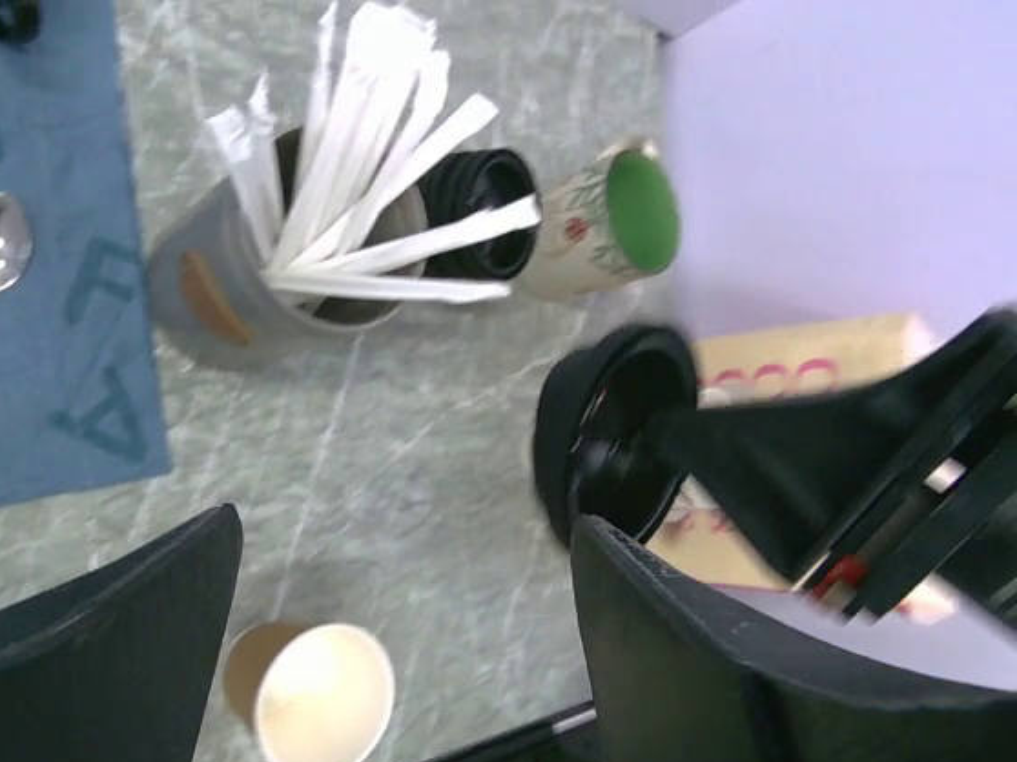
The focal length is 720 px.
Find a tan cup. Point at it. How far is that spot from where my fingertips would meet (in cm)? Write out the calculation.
Where the fingertips would meet: pixel (402, 527), depth ≈ 14.9 cm
Tan cup: pixel (310, 688), depth ≈ 44.0 cm
Ahead = object depth - fingertip depth = 44.0 - 14.9 = 29.1 cm
Right of the fingertips ≈ -6.9 cm
Down from the fingertips ≈ 13.4 cm
Total distance = sqrt(ahead^2 + right^2 + down^2) = sqrt(29.1^2 + (-6.9)^2 + 13.4^2) = 32.8 cm
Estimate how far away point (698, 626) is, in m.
0.09
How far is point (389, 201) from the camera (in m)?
0.39
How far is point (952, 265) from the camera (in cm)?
60.9
